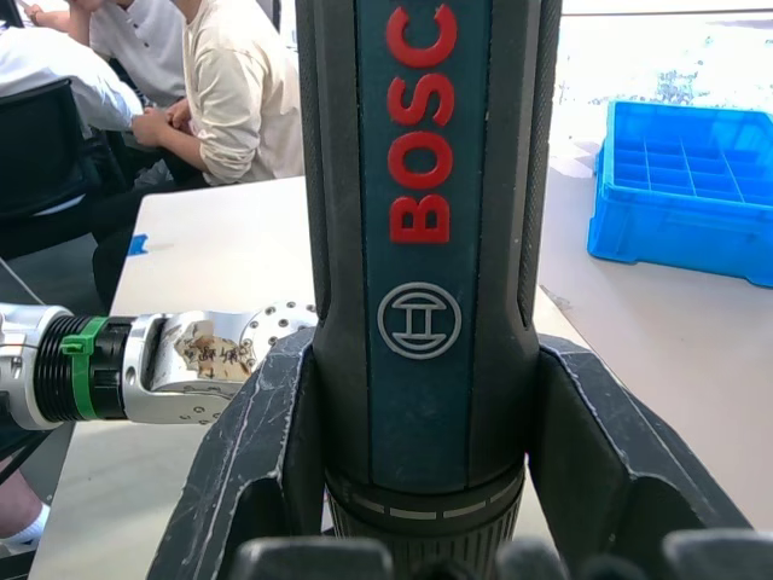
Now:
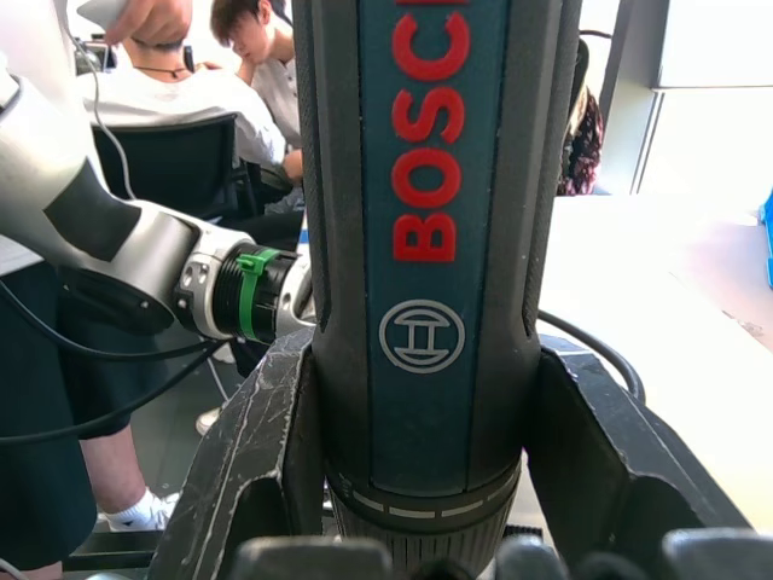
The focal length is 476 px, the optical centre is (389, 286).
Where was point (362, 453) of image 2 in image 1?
on the gripper
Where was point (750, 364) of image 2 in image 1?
hidden
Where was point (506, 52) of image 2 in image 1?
on the gripper
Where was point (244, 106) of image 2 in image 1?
[80, 68]
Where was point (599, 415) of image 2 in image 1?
on the gripper
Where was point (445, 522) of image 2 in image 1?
on the gripper
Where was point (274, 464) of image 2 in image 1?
on the gripper
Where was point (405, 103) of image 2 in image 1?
moved
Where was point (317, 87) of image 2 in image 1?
on the gripper
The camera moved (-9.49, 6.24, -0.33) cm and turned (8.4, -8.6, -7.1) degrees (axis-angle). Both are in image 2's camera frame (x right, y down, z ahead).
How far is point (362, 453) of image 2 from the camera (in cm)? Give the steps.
In image 1: it moves with the camera, so can't triangulate
Depth by eye ~ 7.8 cm
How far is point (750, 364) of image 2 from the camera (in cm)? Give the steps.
In image 1: hidden, so can't triangulate
Depth by eye ~ 34.5 cm
